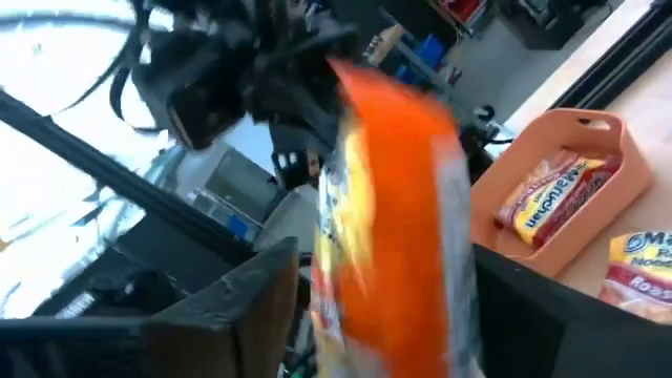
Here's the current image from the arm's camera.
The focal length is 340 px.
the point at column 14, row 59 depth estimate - 266.2 cm
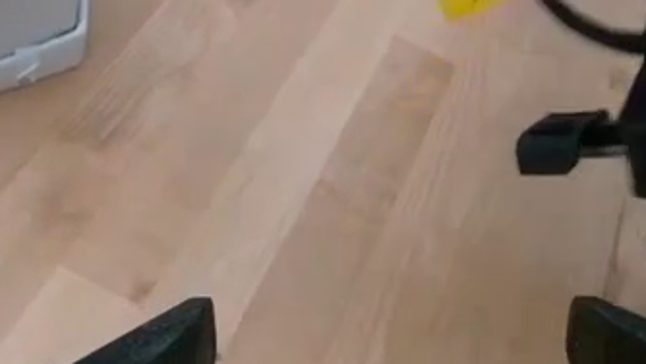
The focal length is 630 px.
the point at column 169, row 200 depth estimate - 33.8 cm
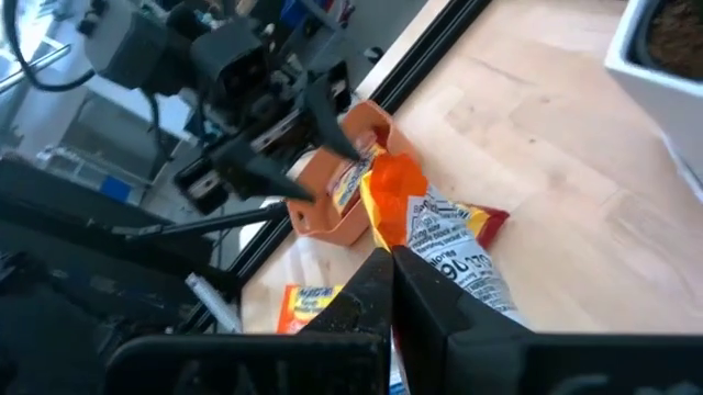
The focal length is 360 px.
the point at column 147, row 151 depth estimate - 469.4 cm
